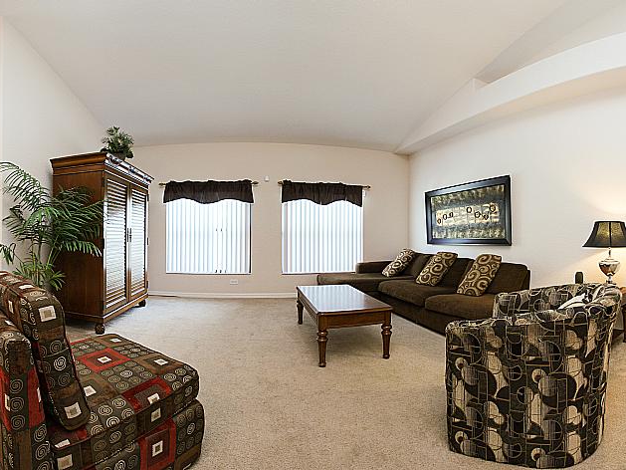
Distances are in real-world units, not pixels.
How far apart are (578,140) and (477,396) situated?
11.9ft

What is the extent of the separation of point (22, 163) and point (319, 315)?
3.36m

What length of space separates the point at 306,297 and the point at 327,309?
25.7 inches

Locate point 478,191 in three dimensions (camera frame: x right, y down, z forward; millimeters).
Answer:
(2285, -600, 5247)

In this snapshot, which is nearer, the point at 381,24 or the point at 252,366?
the point at 252,366

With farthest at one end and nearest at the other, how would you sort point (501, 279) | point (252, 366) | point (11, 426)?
point (501, 279) → point (252, 366) → point (11, 426)

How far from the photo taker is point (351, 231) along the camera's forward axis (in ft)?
22.2

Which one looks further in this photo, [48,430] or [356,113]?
[356,113]

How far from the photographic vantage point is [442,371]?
2.93 m

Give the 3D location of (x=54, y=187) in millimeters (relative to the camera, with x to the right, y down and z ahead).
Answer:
(-2880, -526, 4075)

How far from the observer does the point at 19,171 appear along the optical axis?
3.41m

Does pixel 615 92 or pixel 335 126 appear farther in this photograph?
pixel 335 126

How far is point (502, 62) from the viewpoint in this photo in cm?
458

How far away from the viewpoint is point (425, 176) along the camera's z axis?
650cm

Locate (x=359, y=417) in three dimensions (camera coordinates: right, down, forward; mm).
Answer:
(272, 1068, 2194)

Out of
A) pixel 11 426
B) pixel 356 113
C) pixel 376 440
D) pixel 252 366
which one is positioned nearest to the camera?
pixel 11 426

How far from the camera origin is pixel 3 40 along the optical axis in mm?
3491

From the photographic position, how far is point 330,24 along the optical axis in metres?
3.82

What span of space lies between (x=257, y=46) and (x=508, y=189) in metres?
3.50

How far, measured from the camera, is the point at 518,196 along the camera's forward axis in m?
4.74

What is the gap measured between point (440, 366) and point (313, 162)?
435 cm

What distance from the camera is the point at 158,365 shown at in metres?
1.81

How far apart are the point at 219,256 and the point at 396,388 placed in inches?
175
